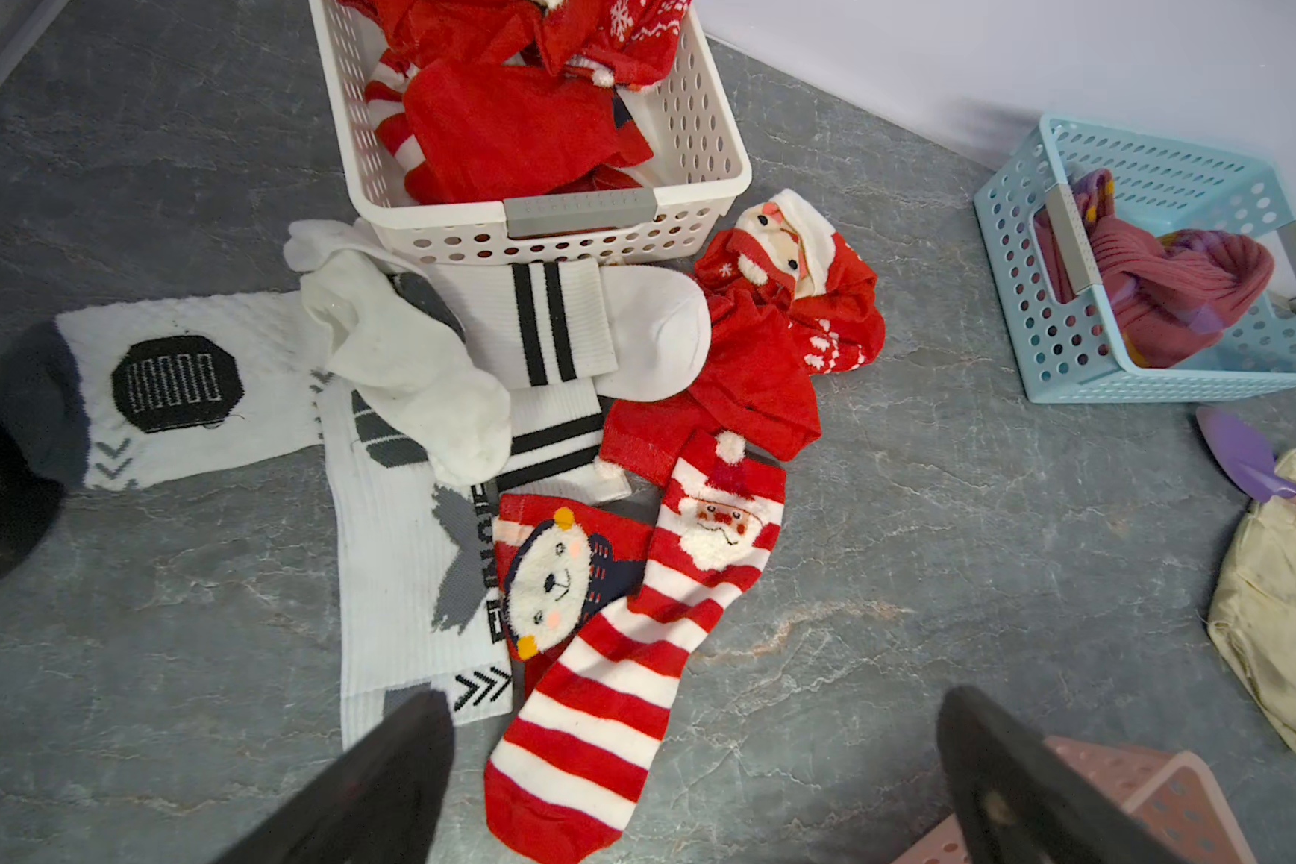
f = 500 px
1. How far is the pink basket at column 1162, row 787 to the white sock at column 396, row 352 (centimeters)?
about 47.1 centimeters
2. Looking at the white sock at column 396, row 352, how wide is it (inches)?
about 2.1 inches
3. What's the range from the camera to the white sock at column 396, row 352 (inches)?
about 10.0 inches
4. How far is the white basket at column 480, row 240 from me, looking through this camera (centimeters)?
about 27.4 centimeters
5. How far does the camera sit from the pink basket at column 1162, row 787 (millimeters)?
about 281 millimeters
